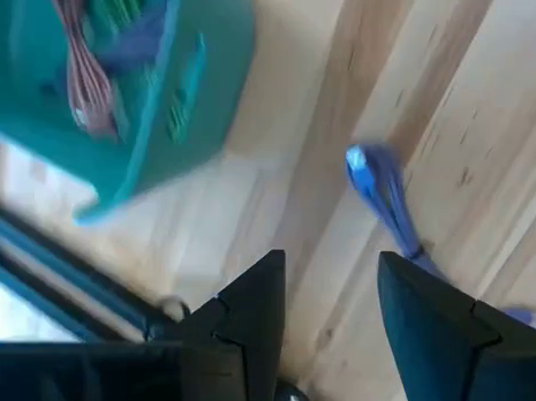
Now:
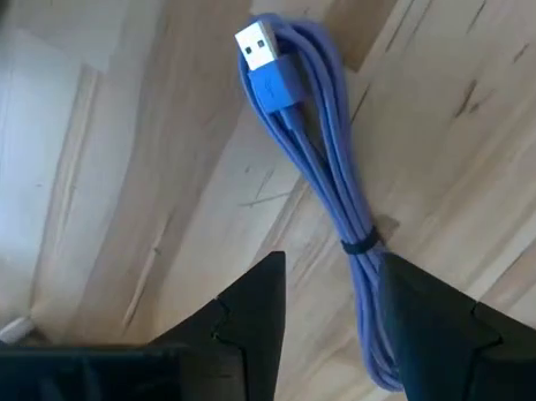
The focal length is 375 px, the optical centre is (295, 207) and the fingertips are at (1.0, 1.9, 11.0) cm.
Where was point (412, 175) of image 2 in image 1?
[439, 217]
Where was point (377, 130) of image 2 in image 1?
[419, 194]
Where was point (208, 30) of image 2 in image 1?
[329, 147]
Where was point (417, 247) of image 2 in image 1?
[447, 256]
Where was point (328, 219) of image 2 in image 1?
[394, 243]
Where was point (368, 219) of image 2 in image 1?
[416, 242]
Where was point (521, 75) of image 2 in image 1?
[490, 164]
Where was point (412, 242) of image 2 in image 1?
[444, 254]
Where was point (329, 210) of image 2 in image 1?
[394, 237]
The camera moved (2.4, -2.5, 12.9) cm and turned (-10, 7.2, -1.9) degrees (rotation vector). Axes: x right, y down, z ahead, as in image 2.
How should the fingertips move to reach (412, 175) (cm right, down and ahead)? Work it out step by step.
Same point in image 1: (439, 217)
Lens distortion: small
Corrected for the turn = (439, 217) rotated by (10, -7.2, 1.9) degrees = (389, 156)
Parallax in x = 389 - 412 = -23 px
Pixels from centre = 389 - 295 = 94 px
Depth = (focal length · move right - pixels from centre · move ahead) / parallax = (375 · 2.4 - 94 · 12.9) / (-23) = (900 - 1212.6) / (-23) = -312.6 / (-23) = 13.6 cm
Right of the camera = (x - centre x) · depth / focal length = (412 - 295) · 13.6 / 375 = 4.2 cm
Down from the camera = (y - centre y) · depth / focal length = (175 - 207) · 13.6 / 375 = -1.2 cm
Offset = (right, down, depth) - fingertips = (4.2, -1.2, 13.6) - (1.0, 1.9, 11.0) = (3.2, -3.1, 2.6) cm
Between the fingers? no
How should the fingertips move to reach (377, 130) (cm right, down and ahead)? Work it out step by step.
Same point in image 1: (419, 194)
Lens distortion: small
Corrected for the turn = (419, 194) rotated by (10, -7.2, 1.9) degrees = (372, 132)
Parallax in x = 372 - 377 = -5 px, too small to triangulate
Estimated depth ≈ 13.9 cm
Right of the camera = (x - centre x) · depth / focal length = (377 - 295) · 13.9 / 375 = 3.0 cm
Down from the camera = (y - centre y) · depth / focal length = (130 - 207) · 13.9 / 375 = -2.9 cm
Offset = (right, down, depth) - fingertips = (3.0, -2.9, 13.9) - (1.0, 1.9, 11.0) = (2.0, -4.8, 2.9) cm
Between the fingers? no
